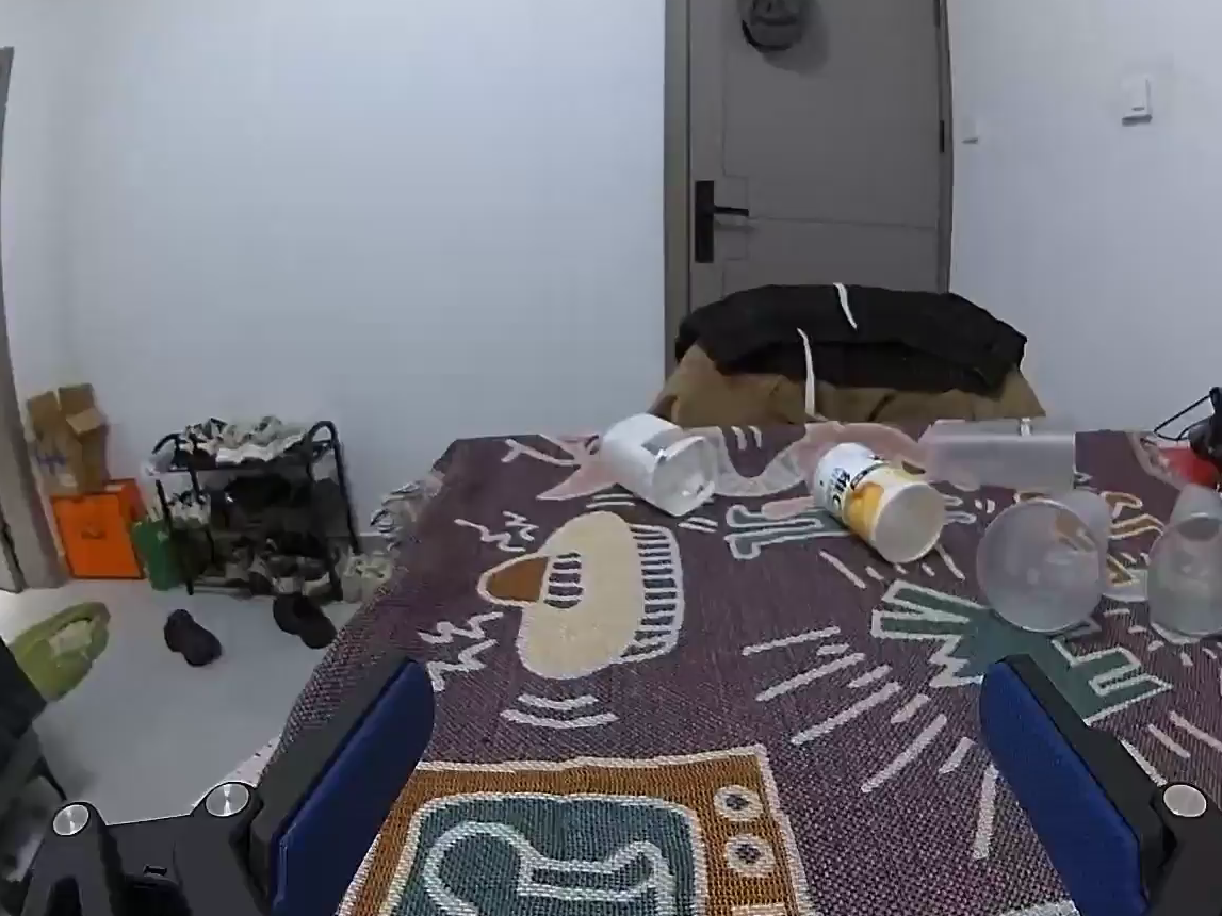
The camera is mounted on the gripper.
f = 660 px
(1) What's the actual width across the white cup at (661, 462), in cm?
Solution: about 6.9 centimeters
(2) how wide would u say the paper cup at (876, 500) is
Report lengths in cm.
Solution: about 6.2 centimeters
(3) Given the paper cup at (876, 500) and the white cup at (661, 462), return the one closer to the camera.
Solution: the paper cup
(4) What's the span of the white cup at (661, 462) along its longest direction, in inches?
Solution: about 4.4 inches
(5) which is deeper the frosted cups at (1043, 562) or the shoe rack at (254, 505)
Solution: the shoe rack
